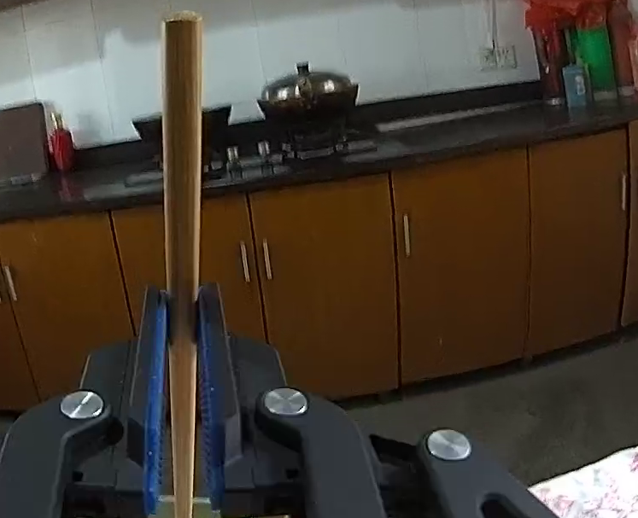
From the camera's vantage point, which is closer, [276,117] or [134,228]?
[134,228]

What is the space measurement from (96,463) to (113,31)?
6.284 feet

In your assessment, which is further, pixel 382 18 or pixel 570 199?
pixel 382 18

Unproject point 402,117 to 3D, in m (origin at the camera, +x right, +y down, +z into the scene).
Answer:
(0.308, -0.484, 1.808)

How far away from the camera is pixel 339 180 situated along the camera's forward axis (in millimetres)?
1320

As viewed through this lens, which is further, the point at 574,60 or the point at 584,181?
the point at 574,60

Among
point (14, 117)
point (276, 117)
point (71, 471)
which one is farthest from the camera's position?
point (14, 117)

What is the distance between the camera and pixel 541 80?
1.76 meters

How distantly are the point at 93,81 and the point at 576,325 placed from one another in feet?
6.09

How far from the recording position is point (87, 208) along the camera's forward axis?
1.29m

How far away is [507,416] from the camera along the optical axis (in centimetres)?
139.5

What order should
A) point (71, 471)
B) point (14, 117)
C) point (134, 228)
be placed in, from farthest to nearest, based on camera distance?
1. point (14, 117)
2. point (134, 228)
3. point (71, 471)

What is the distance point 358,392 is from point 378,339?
0.18 metres

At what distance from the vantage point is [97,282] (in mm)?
1352

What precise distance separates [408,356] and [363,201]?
0.48 meters

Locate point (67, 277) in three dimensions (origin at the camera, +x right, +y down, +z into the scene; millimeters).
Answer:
(-684, 67, 1342)

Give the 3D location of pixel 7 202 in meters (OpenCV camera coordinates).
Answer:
(-0.931, -0.150, 1.384)

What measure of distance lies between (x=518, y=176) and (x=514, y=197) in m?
0.06

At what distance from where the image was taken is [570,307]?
4.948 feet

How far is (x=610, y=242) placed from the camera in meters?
1.45

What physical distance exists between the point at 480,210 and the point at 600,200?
1.348 feet

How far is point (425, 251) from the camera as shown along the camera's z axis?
140.2cm

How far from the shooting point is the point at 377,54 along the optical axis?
175.1 centimetres
